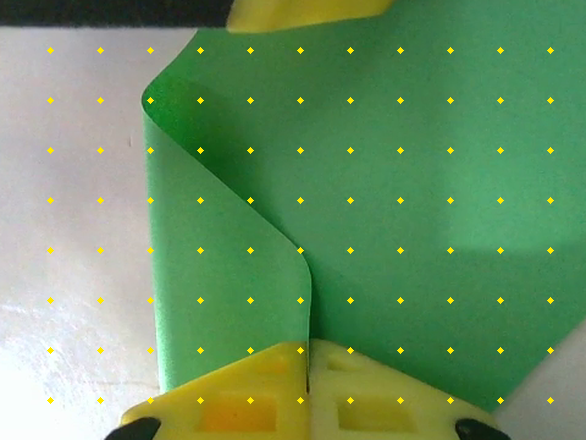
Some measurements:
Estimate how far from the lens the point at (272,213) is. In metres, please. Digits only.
0.104

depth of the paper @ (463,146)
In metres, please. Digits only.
0.081

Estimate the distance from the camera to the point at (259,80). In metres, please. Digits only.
0.105

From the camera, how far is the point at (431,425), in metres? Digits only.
0.063

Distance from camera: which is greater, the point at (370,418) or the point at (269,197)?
point at (269,197)

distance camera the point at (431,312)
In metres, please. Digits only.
0.085

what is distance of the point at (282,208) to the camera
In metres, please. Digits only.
0.102

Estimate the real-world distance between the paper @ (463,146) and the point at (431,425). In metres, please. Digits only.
0.045

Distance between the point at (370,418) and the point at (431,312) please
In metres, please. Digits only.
0.022

